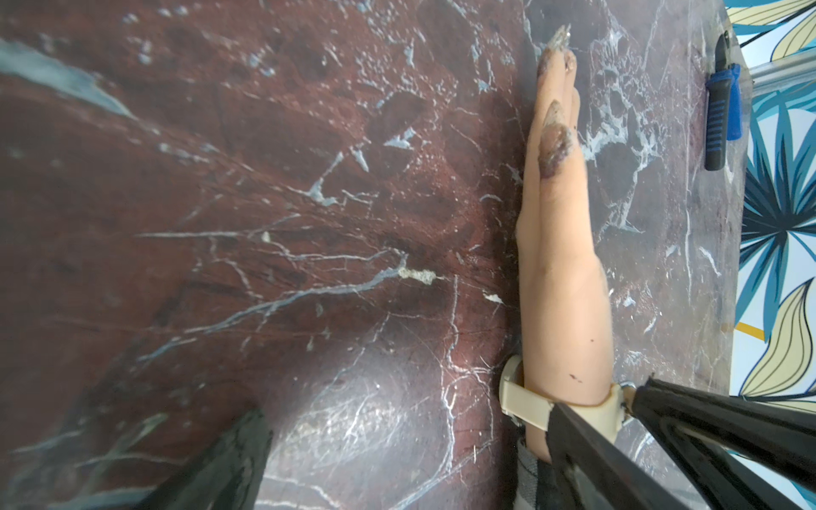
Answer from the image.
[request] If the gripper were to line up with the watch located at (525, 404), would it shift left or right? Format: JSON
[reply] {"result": "right"}
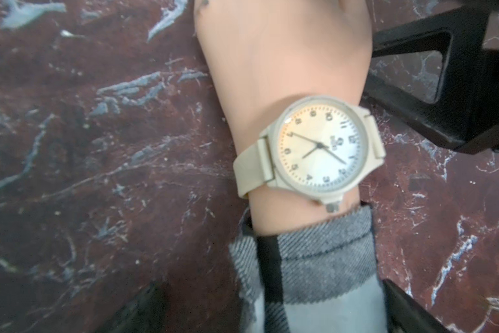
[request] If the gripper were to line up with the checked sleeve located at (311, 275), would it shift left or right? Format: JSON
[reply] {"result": "right"}
